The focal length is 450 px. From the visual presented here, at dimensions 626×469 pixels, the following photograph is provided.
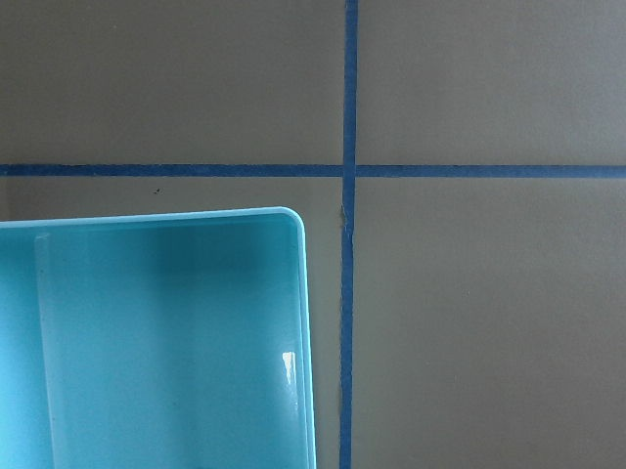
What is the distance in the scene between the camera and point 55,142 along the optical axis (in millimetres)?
382

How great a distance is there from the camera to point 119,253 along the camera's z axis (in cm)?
38.3

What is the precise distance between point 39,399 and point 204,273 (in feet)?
0.595

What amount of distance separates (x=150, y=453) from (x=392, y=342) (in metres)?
0.232

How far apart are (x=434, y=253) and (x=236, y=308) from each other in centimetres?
17.5

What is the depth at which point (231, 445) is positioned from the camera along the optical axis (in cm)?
39.1

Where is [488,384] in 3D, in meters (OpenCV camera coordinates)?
(0.150, 0.131, 0.389)

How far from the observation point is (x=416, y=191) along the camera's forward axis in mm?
380

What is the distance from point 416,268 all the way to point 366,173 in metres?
0.091

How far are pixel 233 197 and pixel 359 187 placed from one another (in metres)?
0.107

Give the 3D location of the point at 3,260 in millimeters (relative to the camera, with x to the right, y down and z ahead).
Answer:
(-262, 23, 380)

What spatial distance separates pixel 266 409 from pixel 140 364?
0.115m

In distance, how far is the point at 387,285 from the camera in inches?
15.17

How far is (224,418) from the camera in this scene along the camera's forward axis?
39.0cm

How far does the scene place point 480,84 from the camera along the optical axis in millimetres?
374

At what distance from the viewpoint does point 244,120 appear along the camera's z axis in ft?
1.243

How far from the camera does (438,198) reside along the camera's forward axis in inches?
14.98

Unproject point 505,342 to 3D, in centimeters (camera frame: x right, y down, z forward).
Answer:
(16.3, 9.4, 38.7)
